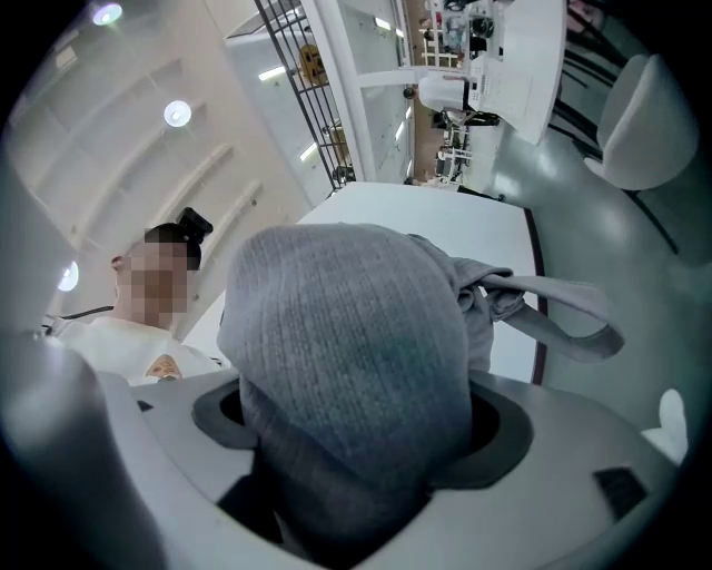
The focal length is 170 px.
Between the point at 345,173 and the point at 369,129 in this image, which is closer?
the point at 369,129

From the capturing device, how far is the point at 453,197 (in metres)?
1.520

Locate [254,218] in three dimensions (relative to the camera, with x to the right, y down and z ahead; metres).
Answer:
(-3.541, -2.265, 5.196)

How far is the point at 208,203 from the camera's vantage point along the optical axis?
3657 millimetres

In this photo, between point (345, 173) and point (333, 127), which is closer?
point (333, 127)

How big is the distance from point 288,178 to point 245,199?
161.8 centimetres

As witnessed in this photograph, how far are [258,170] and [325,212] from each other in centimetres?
491.1

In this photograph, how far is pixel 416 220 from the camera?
142.0cm

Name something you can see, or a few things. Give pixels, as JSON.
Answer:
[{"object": "garment", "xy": [345, 366]}]

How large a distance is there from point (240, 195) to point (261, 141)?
1.836 m

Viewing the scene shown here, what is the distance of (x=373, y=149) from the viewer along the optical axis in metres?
3.155

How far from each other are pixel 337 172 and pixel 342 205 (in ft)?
12.341

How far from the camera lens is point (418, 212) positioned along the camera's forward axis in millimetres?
1473

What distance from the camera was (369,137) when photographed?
281.9cm

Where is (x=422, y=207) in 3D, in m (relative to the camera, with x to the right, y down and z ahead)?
(0.660, -0.739, 1.500)

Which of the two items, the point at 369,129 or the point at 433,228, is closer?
the point at 433,228

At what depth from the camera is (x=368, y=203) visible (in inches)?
66.30

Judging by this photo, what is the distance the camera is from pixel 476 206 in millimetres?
1390
